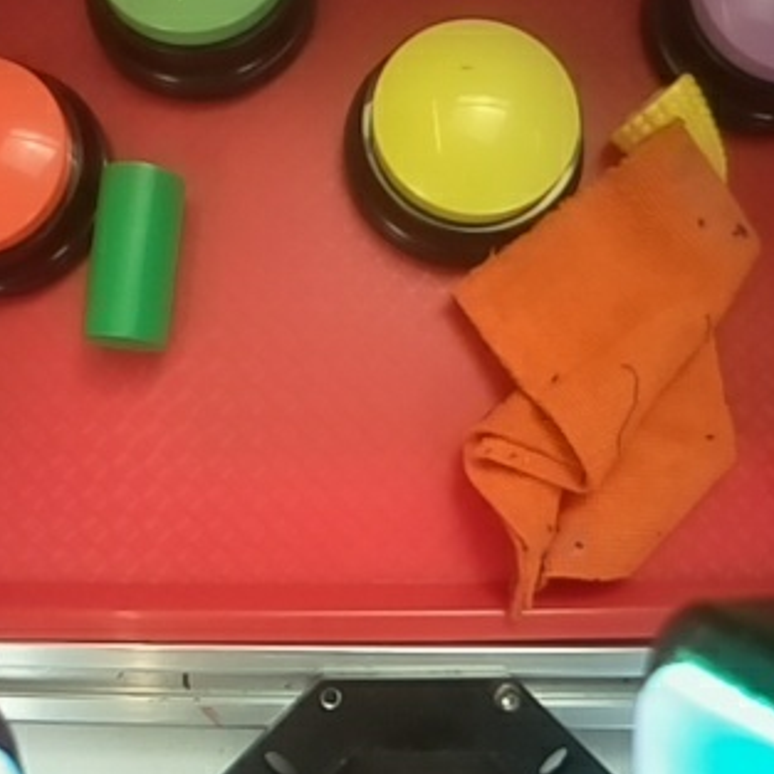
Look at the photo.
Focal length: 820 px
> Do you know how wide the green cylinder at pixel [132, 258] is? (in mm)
Maybe 28 mm.
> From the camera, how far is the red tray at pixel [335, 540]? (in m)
About 0.291 m from the camera.
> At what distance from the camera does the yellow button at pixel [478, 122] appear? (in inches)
10.5 in or so.
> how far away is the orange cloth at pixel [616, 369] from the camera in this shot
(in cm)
I'd say 26.9 cm.
